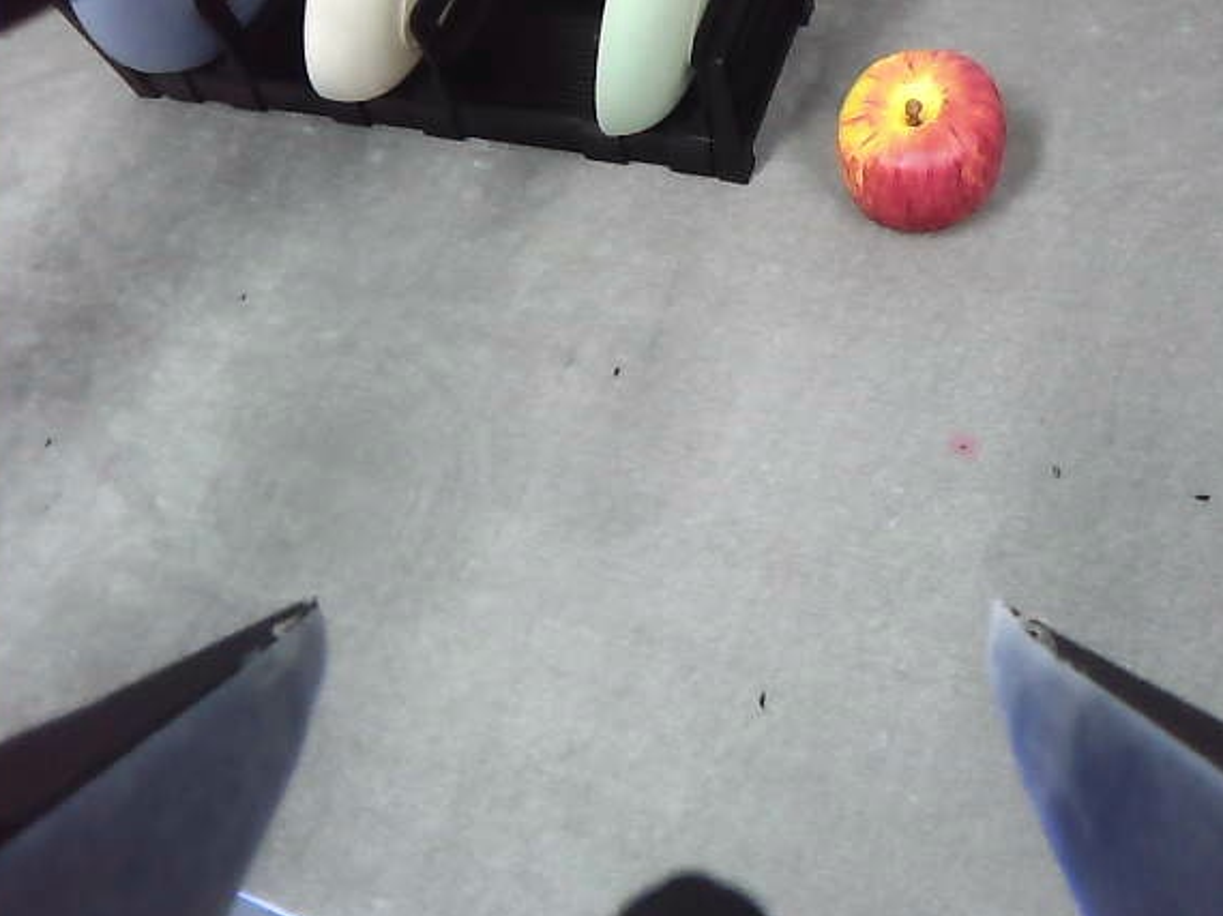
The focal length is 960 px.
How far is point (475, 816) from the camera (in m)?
0.378
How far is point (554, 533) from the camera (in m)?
0.421
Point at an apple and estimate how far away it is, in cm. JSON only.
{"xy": [923, 121], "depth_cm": 40.0}
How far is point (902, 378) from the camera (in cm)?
41.8
